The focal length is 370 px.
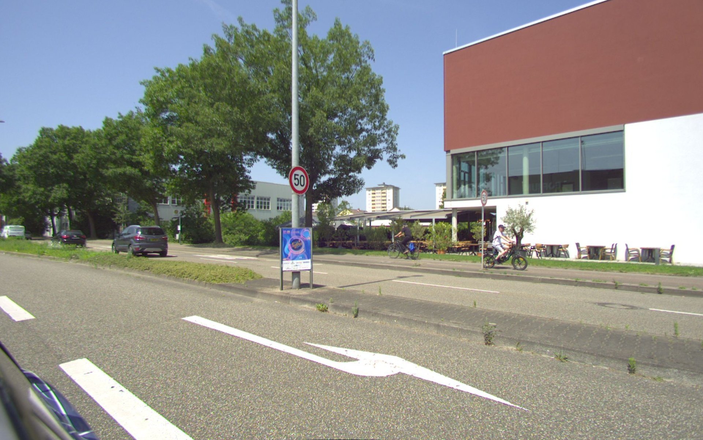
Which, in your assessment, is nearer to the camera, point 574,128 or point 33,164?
point 574,128

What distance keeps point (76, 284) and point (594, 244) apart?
23728 mm

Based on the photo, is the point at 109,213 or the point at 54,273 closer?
the point at 54,273

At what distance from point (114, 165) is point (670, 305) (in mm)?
45332

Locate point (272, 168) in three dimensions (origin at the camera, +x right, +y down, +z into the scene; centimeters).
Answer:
(-574, -380, 2865)

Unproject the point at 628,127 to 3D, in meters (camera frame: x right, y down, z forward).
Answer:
(15.20, -4.78, 19.68)

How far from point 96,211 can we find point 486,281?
6185 cm

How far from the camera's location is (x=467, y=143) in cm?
2548

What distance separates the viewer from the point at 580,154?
2104cm

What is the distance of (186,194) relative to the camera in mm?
34378

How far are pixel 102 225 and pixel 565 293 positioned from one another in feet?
218

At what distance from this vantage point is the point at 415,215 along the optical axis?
95.9 ft

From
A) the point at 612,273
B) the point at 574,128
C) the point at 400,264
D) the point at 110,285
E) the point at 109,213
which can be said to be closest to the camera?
the point at 110,285

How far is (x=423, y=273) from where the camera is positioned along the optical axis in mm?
14619

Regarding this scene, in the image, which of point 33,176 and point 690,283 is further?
point 33,176

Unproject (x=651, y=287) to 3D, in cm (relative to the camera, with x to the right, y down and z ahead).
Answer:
(843, 183, 1007)

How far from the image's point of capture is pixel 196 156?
2890cm

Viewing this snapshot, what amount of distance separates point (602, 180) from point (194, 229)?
46.1 meters

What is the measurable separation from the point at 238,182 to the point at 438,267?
22554mm

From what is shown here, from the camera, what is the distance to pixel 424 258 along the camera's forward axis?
56.7ft

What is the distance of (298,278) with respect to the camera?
10906mm

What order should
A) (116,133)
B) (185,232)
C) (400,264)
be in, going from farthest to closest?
1. (185,232)
2. (116,133)
3. (400,264)

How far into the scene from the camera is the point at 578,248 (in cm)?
2097
